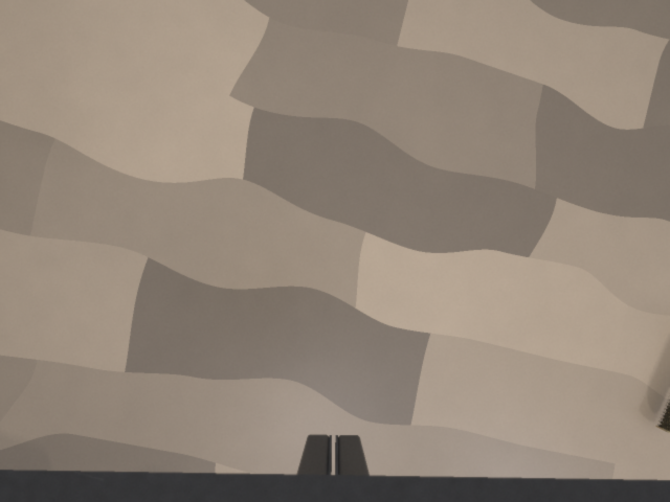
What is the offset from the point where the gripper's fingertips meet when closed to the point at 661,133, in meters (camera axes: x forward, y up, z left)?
(0.148, 0.134, -0.203)

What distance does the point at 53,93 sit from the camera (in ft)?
0.75

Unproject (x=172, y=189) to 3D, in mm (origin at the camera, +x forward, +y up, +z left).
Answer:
(240, 32, 86)

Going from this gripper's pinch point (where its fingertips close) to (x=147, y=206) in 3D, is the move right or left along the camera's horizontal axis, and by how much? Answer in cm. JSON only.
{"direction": "left", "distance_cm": 9.8}

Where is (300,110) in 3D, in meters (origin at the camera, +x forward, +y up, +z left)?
(0.249, 0.077, 0.019)

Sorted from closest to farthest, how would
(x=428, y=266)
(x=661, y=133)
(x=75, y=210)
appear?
(x=75, y=210)
(x=428, y=266)
(x=661, y=133)

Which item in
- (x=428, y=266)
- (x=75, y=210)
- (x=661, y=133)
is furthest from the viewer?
(x=661, y=133)

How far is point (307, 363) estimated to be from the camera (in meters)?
0.26

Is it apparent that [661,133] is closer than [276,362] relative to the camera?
No

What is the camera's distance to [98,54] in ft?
0.76

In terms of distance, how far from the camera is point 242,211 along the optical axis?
246 millimetres

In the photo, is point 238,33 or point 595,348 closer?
point 238,33

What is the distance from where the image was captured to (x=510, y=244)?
27.1 centimetres

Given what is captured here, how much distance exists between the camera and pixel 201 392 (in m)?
0.25

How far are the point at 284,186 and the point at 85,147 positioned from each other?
102mm

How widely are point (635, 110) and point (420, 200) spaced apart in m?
0.15

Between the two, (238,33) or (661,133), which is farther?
(661,133)

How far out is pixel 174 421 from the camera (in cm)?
24.5

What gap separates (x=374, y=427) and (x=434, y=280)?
0.09 m

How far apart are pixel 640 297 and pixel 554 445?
0.349ft

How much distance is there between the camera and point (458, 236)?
0.873 feet

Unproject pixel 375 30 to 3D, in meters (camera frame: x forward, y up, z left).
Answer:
(0.254, 0.122, -0.022)

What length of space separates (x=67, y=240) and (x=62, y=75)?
0.08 metres

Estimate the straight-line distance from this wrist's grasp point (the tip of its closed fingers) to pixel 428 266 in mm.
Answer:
149

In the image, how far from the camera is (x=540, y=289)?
27.5 centimetres

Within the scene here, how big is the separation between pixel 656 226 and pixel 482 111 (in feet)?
0.44
